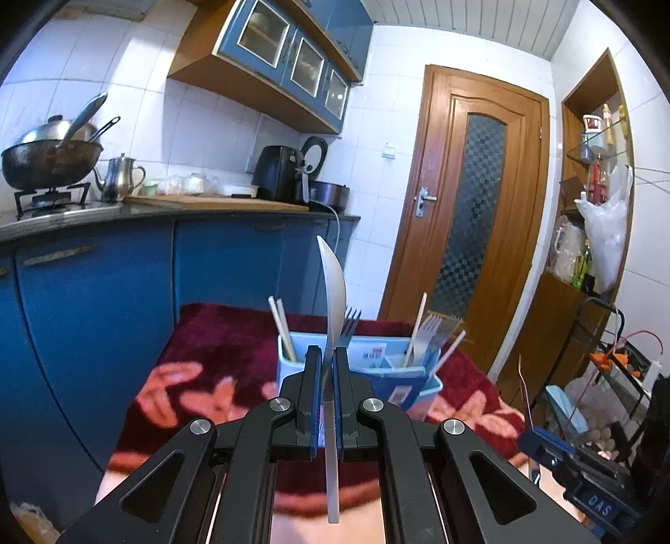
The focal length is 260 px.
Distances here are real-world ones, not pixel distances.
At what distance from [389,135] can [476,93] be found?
66.7 cm

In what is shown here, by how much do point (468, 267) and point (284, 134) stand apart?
1.39 meters

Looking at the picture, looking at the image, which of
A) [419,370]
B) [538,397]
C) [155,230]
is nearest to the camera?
[419,370]

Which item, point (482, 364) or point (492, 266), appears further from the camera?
point (482, 364)

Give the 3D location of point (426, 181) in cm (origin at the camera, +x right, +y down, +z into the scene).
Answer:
(56.3, -60.9, 134.3)

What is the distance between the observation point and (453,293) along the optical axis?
1443 millimetres

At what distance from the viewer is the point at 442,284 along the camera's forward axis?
57.22 inches

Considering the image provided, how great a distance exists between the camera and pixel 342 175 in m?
1.55

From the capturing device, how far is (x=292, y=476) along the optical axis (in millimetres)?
202

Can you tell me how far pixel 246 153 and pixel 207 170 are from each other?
10.80 inches

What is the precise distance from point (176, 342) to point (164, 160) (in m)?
0.86

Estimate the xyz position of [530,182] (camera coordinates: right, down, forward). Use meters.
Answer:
(1.185, -0.612, 1.085)

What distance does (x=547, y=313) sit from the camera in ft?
3.13

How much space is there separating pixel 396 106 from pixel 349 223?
33.33 inches

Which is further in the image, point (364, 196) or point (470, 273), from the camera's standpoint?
point (364, 196)

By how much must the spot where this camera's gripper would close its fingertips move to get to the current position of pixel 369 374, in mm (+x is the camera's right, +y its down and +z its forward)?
(35, 41, 82)

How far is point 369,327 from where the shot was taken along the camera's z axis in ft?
1.85

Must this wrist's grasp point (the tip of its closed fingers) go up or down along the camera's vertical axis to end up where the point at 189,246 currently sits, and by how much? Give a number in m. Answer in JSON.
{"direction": "up", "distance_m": 0.130}

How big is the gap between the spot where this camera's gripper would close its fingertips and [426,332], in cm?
21.0

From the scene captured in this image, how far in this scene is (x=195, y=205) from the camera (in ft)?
1.69

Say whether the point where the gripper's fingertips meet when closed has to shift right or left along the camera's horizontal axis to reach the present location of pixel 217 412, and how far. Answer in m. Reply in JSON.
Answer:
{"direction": "left", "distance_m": 0.138}

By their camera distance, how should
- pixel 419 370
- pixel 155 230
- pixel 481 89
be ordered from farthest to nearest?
pixel 481 89 → pixel 155 230 → pixel 419 370

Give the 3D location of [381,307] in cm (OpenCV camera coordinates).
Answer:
(33.2, 13.4, 163.1)

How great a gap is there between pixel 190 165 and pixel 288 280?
68.6 cm

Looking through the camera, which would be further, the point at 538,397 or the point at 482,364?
the point at 482,364

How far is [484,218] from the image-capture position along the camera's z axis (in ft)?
4.16

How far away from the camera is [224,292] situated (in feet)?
2.34
